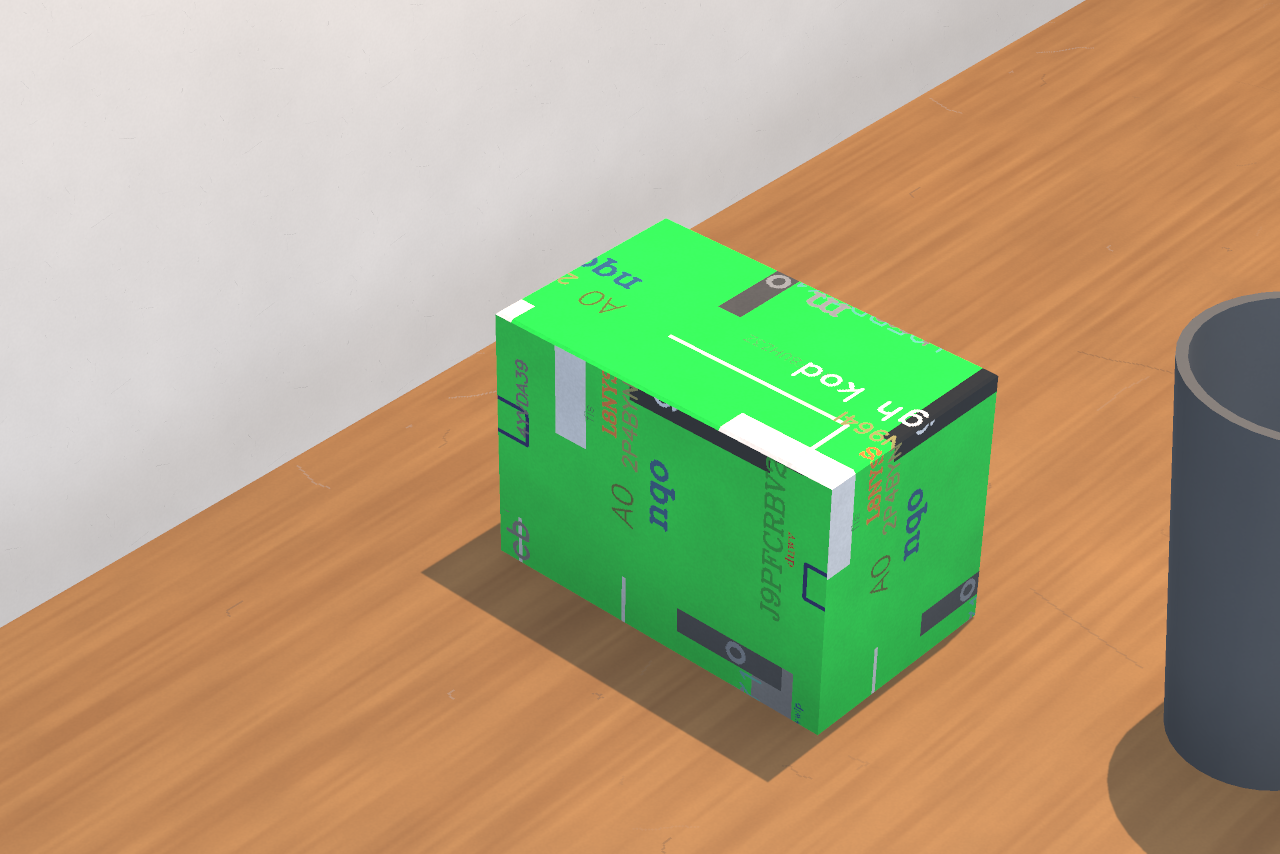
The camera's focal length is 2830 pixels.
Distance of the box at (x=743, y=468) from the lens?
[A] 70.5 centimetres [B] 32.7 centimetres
A
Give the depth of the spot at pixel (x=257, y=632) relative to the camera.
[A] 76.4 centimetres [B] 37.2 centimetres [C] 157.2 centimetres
A
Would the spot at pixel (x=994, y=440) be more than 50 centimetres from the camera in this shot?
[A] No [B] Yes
B
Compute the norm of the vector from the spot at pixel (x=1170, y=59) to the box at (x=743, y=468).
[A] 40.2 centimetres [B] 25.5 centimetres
A
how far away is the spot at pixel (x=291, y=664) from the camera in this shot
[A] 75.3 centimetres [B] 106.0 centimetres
A
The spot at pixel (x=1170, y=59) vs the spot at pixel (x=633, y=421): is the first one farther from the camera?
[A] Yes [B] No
A
